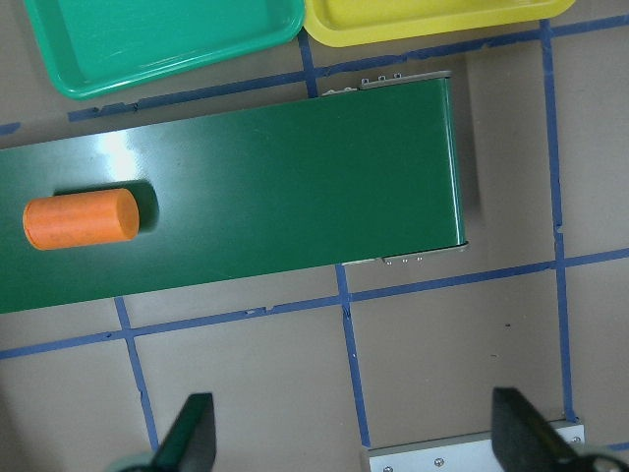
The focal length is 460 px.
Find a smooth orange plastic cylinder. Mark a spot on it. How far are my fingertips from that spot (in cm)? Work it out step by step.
Where the fingertips would meet: at (350, 400), depth ≈ 16.0 cm
Smooth orange plastic cylinder: at (101, 216), depth ≈ 38.2 cm
Forward = object depth - fingertip depth = 38.2 - 16.0 = 22.2 cm
Right of the fingertips ≈ -19.1 cm
Down from the fingertips ≈ -7.4 cm
Straight-line distance = √(forward² + right² + down²) = √(22.2² + (-19.1)² + (-7.4)²) = 30.2 cm
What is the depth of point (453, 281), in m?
0.499
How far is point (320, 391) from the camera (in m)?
0.525
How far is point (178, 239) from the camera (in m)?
0.416
